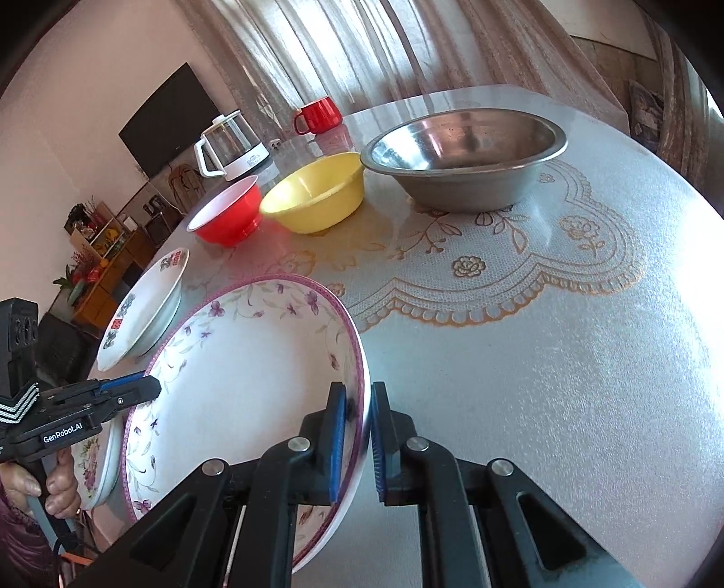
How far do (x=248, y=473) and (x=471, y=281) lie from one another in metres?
0.149

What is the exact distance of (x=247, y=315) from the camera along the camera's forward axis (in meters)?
0.203

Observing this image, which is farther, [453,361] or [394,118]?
[394,118]

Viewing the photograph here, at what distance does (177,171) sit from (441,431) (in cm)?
260.4

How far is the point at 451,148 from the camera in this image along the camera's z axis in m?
0.224

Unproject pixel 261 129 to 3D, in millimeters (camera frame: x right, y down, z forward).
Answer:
(-653, -1301, 1538)

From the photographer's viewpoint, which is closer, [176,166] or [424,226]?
[424,226]

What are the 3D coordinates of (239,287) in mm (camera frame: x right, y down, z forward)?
(-91, -22, 205)

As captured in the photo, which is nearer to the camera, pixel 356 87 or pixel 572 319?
pixel 572 319

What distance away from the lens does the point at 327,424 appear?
0.297 ft

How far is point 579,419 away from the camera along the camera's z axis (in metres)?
0.087

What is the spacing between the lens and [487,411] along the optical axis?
0.109m

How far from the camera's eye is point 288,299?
0.177 meters

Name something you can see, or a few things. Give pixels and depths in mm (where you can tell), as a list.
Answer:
- large purple-rimmed floral plate (235, 385): 173 mm
- table (566, 362): 104 mm
- small white floral plate (97, 466)

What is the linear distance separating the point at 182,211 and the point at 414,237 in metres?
2.615

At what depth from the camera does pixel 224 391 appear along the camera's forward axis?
17.4 centimetres

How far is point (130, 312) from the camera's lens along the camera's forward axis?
0.316m
